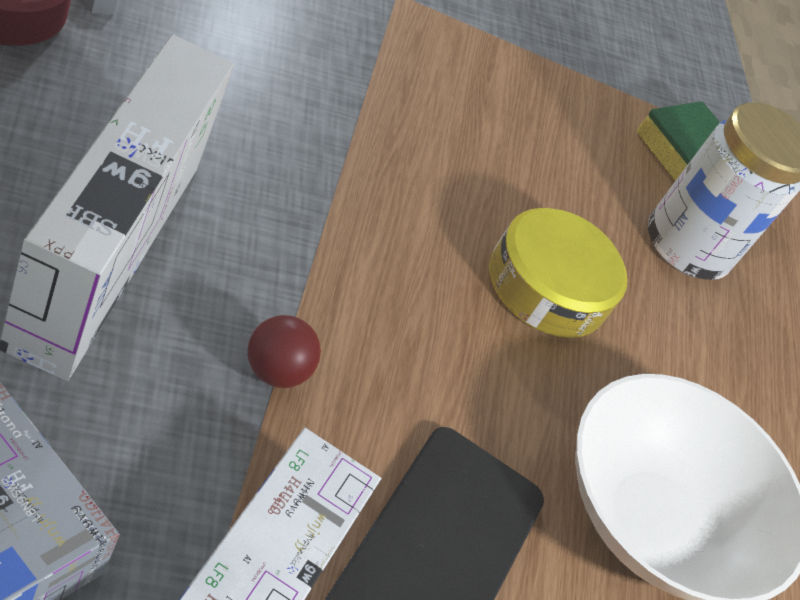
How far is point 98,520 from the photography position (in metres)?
0.58

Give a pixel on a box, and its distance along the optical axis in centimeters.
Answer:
(112, 209), 63.1 centimeters

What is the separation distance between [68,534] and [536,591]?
256 mm

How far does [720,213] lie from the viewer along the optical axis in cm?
85.4

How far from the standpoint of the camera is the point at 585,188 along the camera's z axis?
36.36 inches

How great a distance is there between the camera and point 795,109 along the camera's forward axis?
228.7cm

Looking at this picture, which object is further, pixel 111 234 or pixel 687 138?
pixel 687 138

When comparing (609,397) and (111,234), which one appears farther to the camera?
(609,397)

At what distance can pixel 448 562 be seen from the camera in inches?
26.50

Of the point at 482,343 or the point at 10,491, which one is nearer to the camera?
the point at 10,491

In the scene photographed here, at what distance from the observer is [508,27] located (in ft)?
3.33

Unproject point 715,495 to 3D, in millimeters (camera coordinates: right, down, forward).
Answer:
(189, 117, 773)

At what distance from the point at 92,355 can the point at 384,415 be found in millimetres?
164

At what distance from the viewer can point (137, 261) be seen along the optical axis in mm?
717

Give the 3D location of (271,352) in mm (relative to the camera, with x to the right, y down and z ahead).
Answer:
(-68, 28, 686)

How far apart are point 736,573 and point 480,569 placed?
0.16 m

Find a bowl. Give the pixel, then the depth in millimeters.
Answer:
(688,490), 772 millimeters

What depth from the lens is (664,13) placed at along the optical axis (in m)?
1.11

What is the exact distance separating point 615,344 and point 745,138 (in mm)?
155
